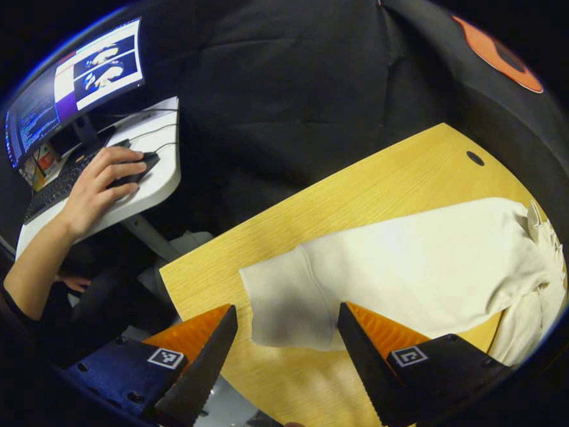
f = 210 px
which one closer to camera, the sleeve cuff at pixel (286, 309) or pixel (298, 140)?
A. pixel (298, 140) B. the sleeve cuff at pixel (286, 309)
Answer: B
Relative to the camera, is pixel (206, 341) nearer than pixel (438, 168)?
A. No B. Yes
Answer: B
Which is the far one, pixel (255, 315) or pixel (190, 239)?
A. pixel (255, 315) B. pixel (190, 239)
Answer: B
Of pixel (286, 71) and pixel (445, 272), which is a longer way from the camera?
A. pixel (445, 272) B. pixel (286, 71)
Answer: B
